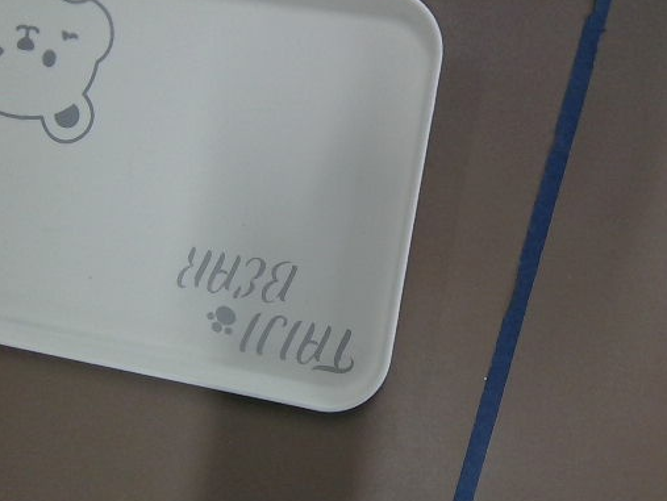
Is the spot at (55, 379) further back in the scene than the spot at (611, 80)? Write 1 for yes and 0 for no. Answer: 1
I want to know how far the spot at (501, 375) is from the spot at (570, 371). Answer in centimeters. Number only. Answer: 3.5
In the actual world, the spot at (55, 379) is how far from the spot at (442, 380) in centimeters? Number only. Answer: 22.0
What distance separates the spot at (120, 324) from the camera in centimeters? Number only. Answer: 34.8
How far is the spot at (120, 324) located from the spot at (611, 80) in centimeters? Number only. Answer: 29.4
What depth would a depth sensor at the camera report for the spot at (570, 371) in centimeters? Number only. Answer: 31.2
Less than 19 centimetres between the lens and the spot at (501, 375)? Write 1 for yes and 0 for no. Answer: 0
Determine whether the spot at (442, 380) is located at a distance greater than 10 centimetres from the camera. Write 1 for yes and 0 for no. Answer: 1
